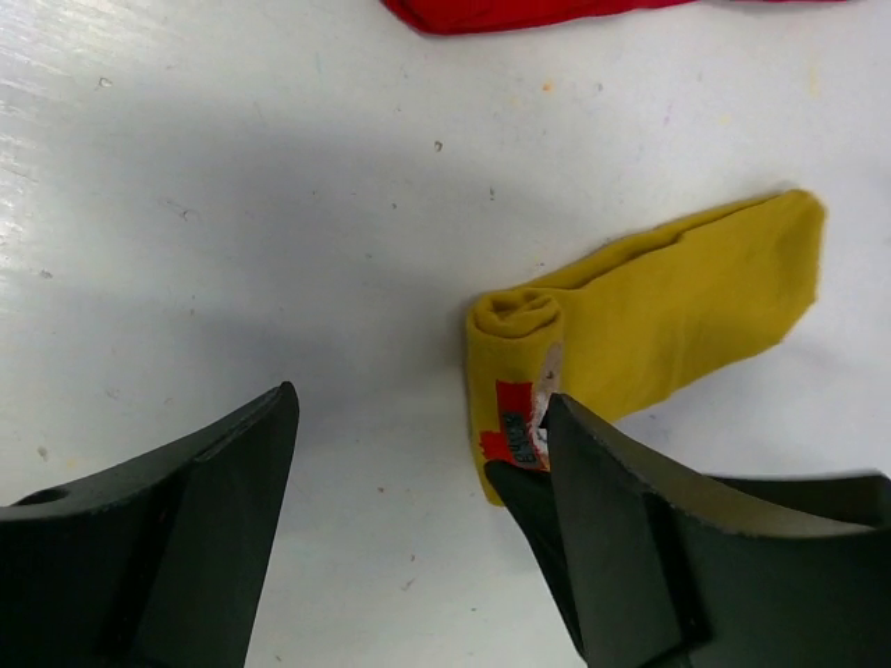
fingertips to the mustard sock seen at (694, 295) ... 15.0 cm.
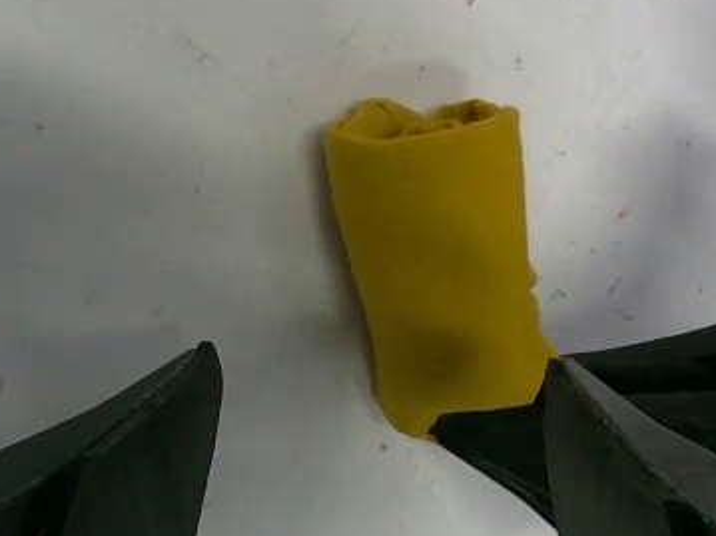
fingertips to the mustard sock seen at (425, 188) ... 4.3 cm.
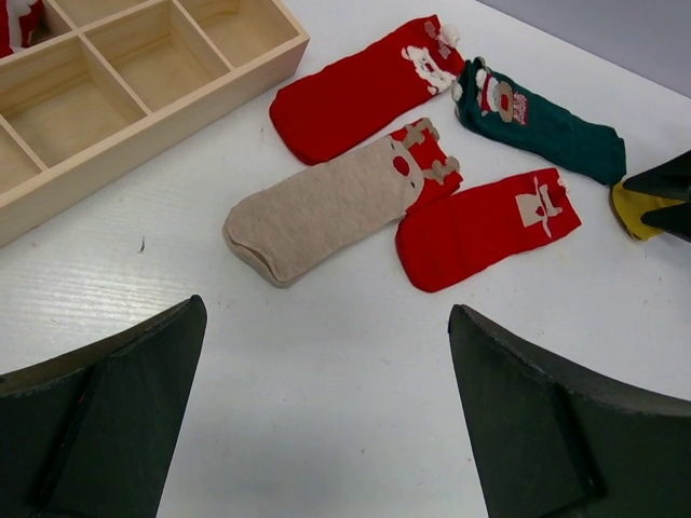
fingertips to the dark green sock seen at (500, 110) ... 43.1 cm.
